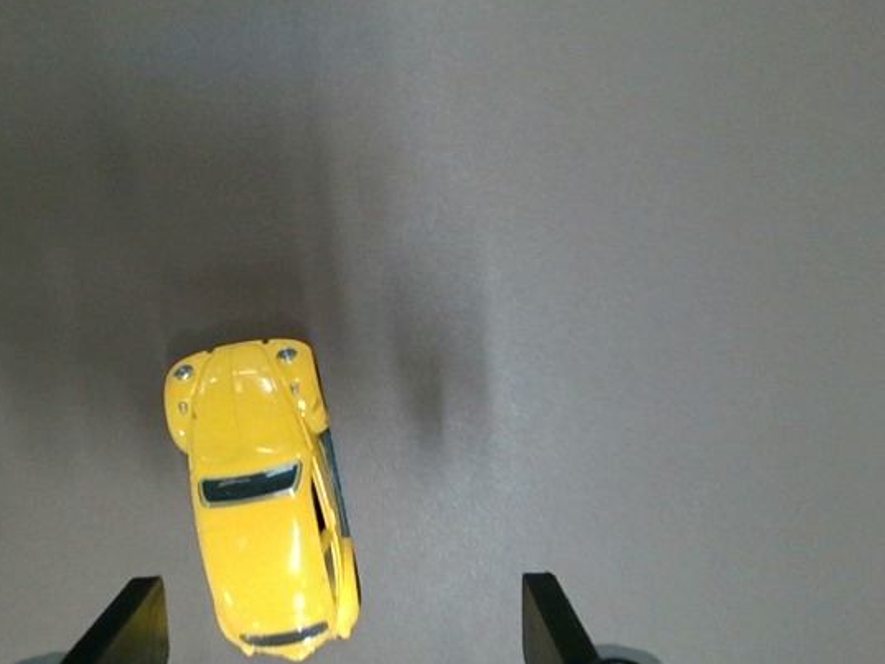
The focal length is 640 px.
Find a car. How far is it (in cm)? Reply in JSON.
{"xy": [246, 412], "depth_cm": 16.9}
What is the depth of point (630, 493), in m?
0.219
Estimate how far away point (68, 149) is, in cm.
19.0
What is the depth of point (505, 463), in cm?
21.5
